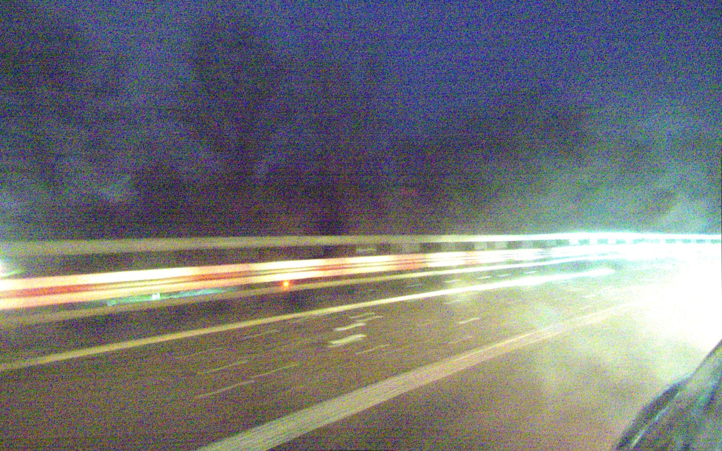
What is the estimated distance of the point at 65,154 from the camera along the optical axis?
701 inches

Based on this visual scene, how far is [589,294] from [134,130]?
25595 millimetres

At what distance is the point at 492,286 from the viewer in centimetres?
893

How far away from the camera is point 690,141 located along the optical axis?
2658cm

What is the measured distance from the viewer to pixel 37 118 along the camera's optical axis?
1772cm

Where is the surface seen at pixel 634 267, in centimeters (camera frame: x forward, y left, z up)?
(1300, -968, -155)

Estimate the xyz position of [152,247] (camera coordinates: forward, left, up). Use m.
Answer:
(5.20, 2.83, -0.36)

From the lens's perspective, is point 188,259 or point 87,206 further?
point 87,206

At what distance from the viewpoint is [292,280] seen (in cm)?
628

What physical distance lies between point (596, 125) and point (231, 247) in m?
25.3

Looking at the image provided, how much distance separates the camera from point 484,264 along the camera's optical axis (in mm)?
10149

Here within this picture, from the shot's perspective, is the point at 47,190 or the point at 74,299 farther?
the point at 47,190

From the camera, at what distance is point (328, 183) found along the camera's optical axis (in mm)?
31338

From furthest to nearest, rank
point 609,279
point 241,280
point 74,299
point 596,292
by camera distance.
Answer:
1. point 609,279
2. point 596,292
3. point 241,280
4. point 74,299

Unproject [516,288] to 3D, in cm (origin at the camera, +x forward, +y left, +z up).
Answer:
(865, -373, -151)

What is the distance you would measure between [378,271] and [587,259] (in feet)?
33.2

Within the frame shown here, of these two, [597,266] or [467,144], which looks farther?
[467,144]

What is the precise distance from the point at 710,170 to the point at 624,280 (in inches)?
974

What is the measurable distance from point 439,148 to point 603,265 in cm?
1500

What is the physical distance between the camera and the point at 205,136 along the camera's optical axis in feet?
51.1

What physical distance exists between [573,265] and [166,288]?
41.8 feet

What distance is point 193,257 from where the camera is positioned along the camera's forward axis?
210 inches

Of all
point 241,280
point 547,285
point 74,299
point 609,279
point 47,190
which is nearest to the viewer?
point 74,299
